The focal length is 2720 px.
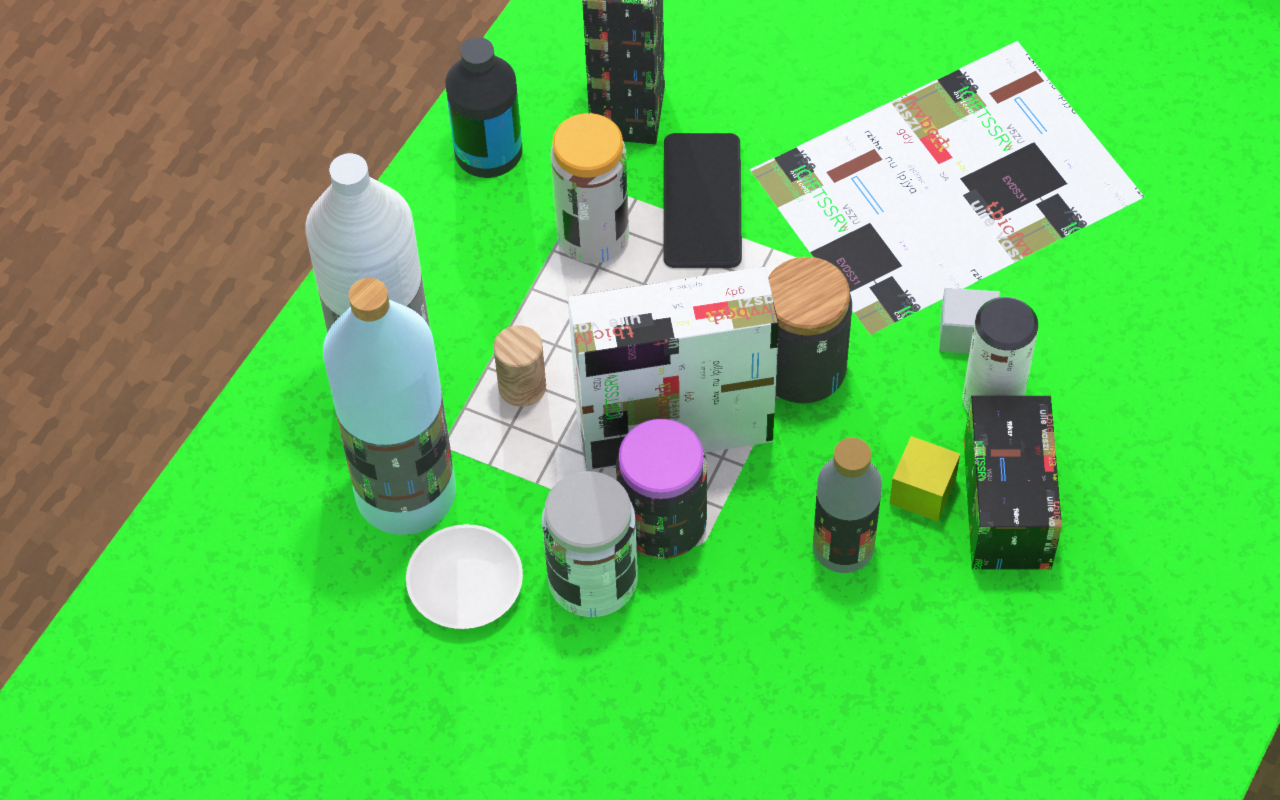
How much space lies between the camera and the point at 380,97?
11.039ft

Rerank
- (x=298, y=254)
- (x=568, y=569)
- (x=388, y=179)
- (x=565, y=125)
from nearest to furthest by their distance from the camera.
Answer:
1. (x=568, y=569)
2. (x=565, y=125)
3. (x=388, y=179)
4. (x=298, y=254)

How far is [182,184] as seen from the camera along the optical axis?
3.303m

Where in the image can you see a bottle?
(484, 111)

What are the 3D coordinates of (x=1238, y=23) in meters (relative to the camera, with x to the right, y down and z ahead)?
(0.572, -0.360, 2.605)

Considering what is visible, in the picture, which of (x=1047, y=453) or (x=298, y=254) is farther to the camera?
(x=298, y=254)

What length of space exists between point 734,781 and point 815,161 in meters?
0.624

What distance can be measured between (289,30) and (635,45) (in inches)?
43.41

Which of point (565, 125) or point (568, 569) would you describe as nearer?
point (568, 569)

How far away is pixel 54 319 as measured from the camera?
3.207m

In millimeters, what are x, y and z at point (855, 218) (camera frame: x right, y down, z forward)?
(198, -166, 2498)

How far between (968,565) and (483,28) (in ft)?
4.417

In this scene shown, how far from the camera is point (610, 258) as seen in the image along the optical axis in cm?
247.0

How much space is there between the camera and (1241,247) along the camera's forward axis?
8.116 feet

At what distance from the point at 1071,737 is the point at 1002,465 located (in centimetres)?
23.1

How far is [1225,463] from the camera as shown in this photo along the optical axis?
7.741 ft

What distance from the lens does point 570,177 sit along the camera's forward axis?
7.759 feet

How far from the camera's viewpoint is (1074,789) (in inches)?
86.91
